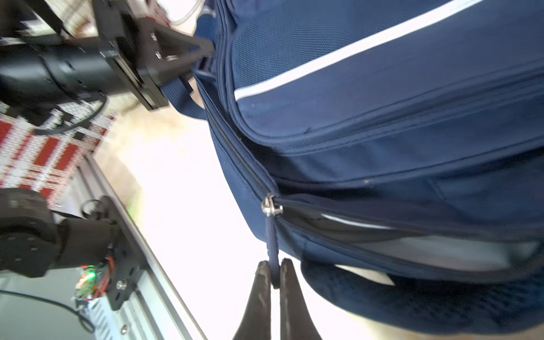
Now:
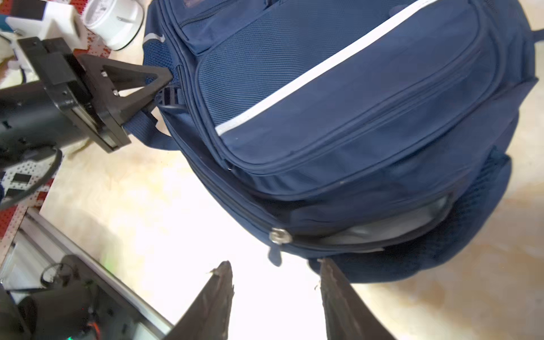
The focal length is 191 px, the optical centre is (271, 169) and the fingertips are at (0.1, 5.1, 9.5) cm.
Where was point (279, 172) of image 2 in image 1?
[290, 154]
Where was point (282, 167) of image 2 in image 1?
[295, 149]
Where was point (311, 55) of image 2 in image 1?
[360, 28]
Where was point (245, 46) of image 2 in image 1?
[288, 16]
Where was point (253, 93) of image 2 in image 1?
[283, 61]
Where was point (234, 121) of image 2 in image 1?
[254, 88]
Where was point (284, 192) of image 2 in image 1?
[292, 176]
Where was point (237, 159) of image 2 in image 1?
[247, 127]
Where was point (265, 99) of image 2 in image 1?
[293, 69]
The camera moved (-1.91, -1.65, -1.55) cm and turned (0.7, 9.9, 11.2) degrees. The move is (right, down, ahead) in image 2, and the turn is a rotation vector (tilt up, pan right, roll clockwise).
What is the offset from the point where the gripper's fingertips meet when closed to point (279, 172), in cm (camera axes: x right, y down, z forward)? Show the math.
Same point in image 1: (290, 154)
Lens distortion: small
With the camera's turn undone = (290, 154) rotated by (-0.7, -9.9, -11.2) degrees = (254, 156)
Shift in x = 254 - 279 = -25 px
Pixels from centre = 254 - 271 = -17 px
Depth = (focal length × move right - pixels from centre × move ahead) / shift = (191 × (-1.91) - (-17) × (-1.55)) / (-25) = (-364.81 - 26.35) / (-25) = -391.16 / (-25) = 15.6 cm
Right of the camera = (x - centre x) × depth / focal length = (279 - 271) × 15.6 / 191 = 0.7 cm
Down from the camera = (y - centre y) × depth / focal length = (172 - 169) × 15.6 / 191 = 0.2 cm
Offset = (right, down, depth) - fingertips = (0.7, 0.2, 15.6) - (0.1, 5.1, 9.5) = (0.6, -4.9, 6.1) cm
Between the fingers? no
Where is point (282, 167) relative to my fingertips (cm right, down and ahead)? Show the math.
Same point in image 1: (295, 149)
Lens distortion: small
With the camera's turn undone = (295, 149) rotated by (-0.7, -9.9, -11.2) degrees = (258, 150)
Shift in x = 258 - 282 = -24 px
Pixels from centre = 258 - 271 = -13 px
Depth = (focal length × move right - pixels from centre × move ahead) / shift = (191 × (-1.91) - (-13) × (-1.55)) / (-24) = (-364.81 - 20.15) / (-24) = -384.96 / (-24) = 16.0 cm
Right of the camera = (x - centre x) × depth / focal length = (282 - 271) × 16.0 / 191 = 0.9 cm
Down from the camera = (y - centre y) × depth / focal length = (167 - 169) × 16.0 / 191 = -0.2 cm
Offset = (right, down, depth) - fingertips = (0.9, -0.2, 16.0) - (0.1, 5.1, 9.5) = (0.8, -5.3, 6.5) cm
Between the fingers? no
